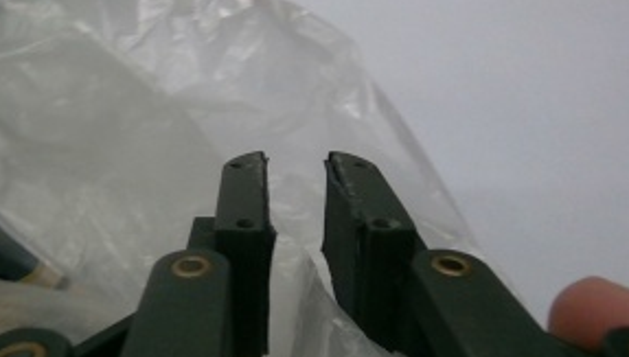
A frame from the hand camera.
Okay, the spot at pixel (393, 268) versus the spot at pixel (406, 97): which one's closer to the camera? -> The closer one is the spot at pixel (393, 268).
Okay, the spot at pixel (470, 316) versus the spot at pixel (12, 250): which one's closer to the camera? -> The closer one is the spot at pixel (470, 316).
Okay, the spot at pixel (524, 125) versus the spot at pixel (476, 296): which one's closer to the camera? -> The closer one is the spot at pixel (476, 296).
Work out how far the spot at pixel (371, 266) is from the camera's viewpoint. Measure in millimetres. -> Close to 81 mm.
